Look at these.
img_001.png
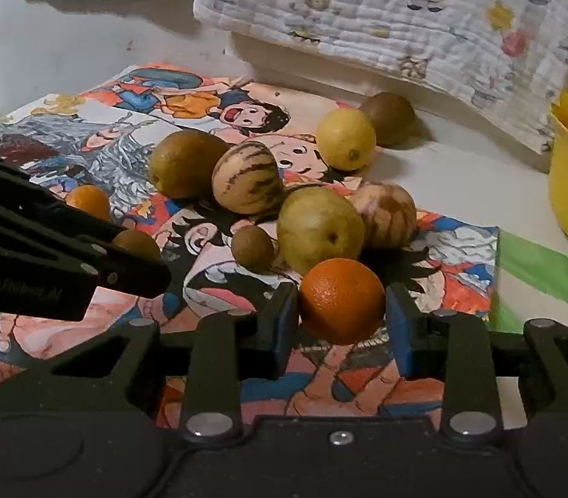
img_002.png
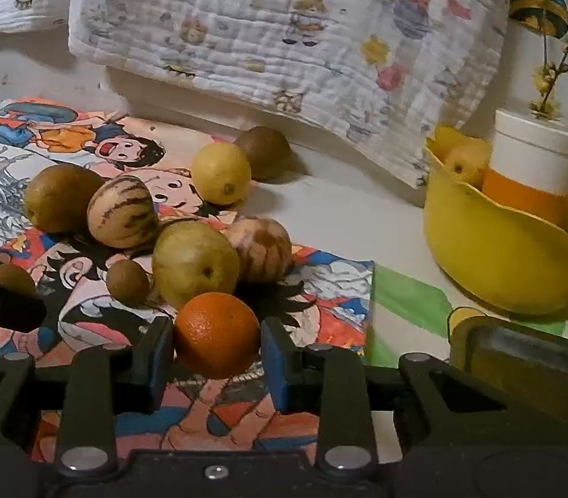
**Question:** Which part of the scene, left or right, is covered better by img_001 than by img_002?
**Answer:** left

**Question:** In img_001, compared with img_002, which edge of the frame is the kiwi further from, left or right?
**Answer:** left

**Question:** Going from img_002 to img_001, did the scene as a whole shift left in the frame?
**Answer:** no

